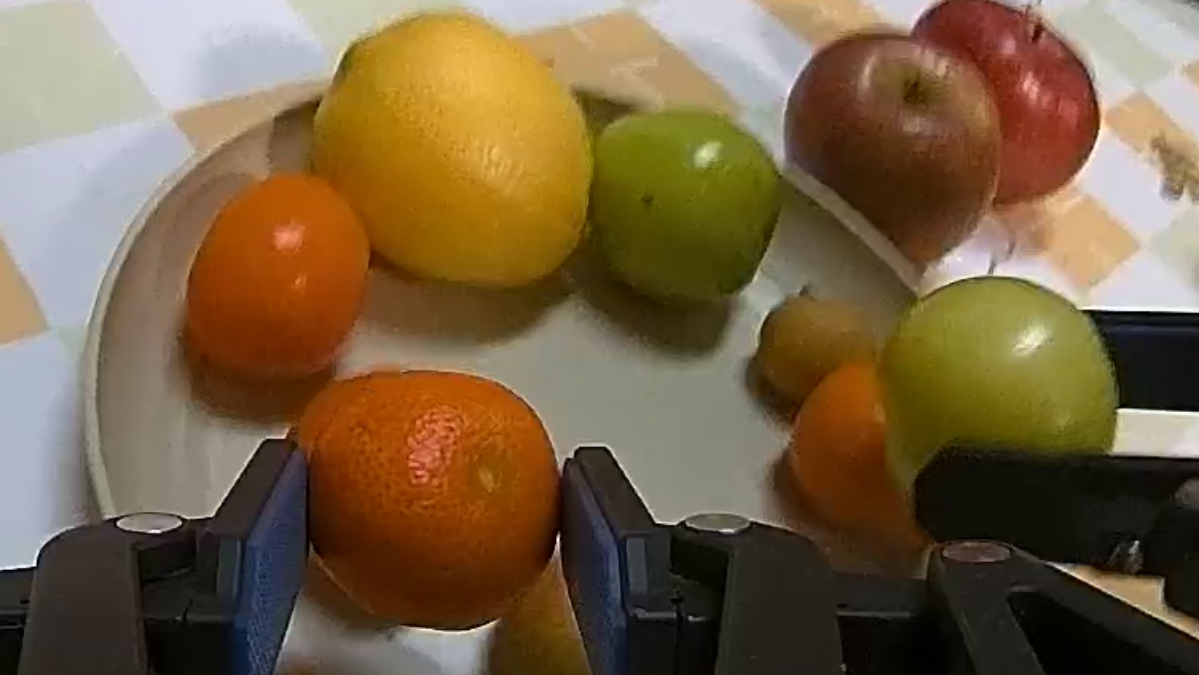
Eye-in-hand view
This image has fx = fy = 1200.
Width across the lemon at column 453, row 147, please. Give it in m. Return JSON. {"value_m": 0.061}
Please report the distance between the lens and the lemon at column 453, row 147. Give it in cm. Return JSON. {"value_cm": 24.2}
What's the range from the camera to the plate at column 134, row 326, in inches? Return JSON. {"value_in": 8.9}
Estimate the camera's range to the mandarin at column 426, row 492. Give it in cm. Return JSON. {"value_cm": 14.4}
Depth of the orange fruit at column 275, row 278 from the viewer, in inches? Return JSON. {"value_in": 8.9}
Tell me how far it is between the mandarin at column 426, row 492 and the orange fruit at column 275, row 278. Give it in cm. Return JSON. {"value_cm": 8.9}
